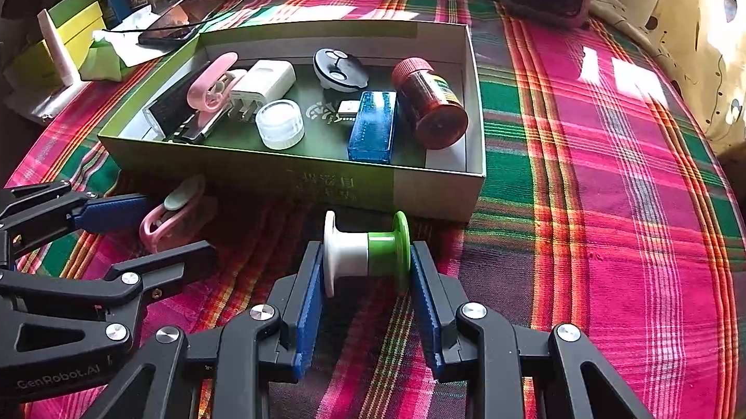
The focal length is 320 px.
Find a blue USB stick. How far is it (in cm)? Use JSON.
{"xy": [369, 143], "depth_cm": 16.5}
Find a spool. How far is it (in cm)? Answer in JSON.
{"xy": [349, 255], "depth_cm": 11.3}
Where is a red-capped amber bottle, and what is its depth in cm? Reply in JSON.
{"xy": [438, 117], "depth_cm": 16.0}
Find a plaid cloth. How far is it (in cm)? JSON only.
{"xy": [605, 222], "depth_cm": 13.7}
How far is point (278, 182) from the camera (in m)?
0.152
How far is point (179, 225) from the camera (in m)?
0.143
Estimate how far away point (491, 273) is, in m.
0.130
